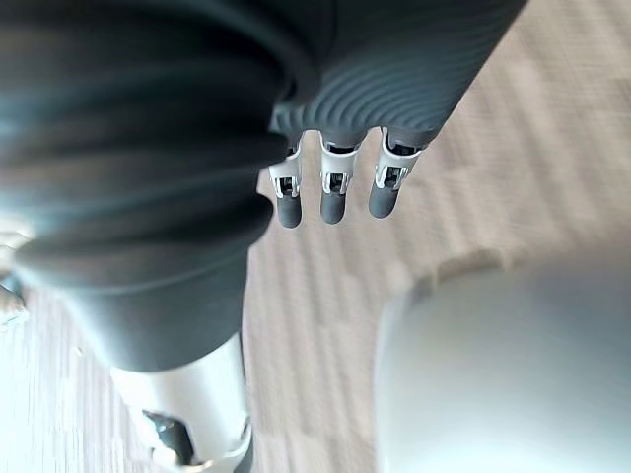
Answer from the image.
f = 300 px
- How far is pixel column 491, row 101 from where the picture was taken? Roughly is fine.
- 0.55 m.
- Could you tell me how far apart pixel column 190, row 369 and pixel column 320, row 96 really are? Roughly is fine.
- 0.07 m.
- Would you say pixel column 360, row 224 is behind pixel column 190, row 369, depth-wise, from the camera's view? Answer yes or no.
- Yes.
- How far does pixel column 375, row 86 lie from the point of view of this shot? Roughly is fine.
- 0.07 m.
